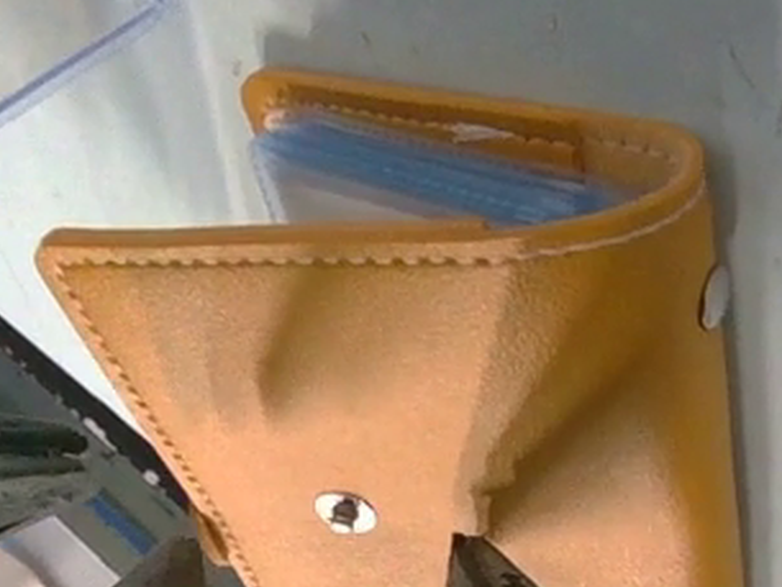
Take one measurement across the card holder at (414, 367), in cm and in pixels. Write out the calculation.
Physical size ≈ 7.8 cm
Opposite edges: (125, 397), (727, 380)
Size in the image = sqrt((727 - 125)^2 + (397 - 380)^2) = 602 px
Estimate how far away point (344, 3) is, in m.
0.14
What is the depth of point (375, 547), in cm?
15.9
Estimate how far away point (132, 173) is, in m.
0.21
